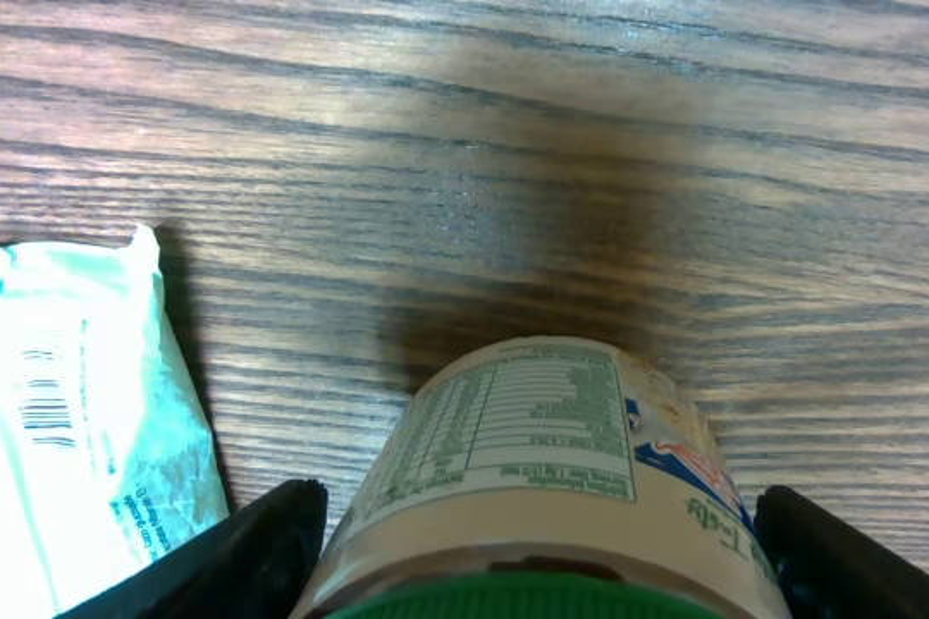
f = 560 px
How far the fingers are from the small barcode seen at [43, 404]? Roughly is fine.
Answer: About 4 in.
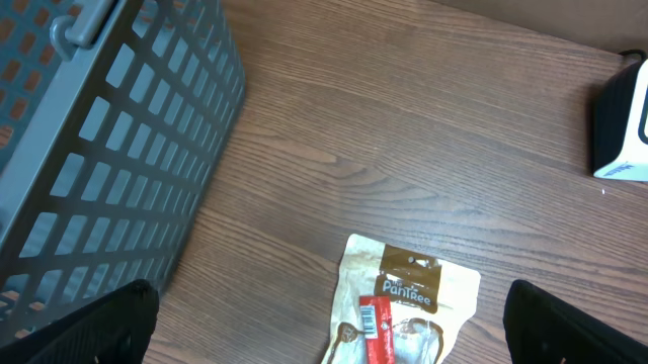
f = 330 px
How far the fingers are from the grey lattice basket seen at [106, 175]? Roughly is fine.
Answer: About 8 in.
